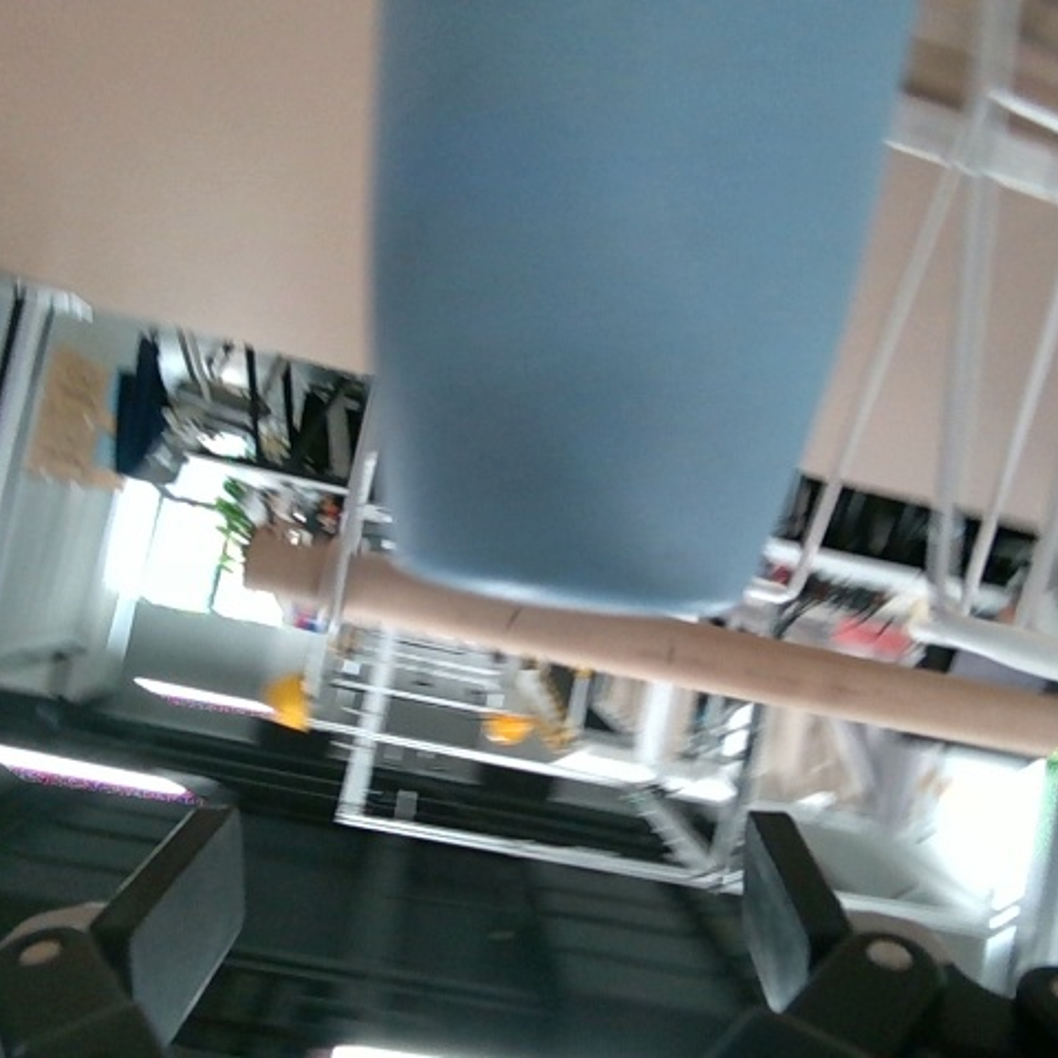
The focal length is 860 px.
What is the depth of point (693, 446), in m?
0.125
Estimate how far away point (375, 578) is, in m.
0.162
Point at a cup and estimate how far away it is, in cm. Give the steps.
Position in the image: (618, 287)
Opposite edges: (375, 308), (847, 308)
Span in pixels = 847 - 375 = 472 px
True span ≈ 7.0 cm
Depth = focal length · true span / span in pixels = 860 · 7.0 / 472 = 12.8 cm
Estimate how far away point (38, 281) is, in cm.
69.9
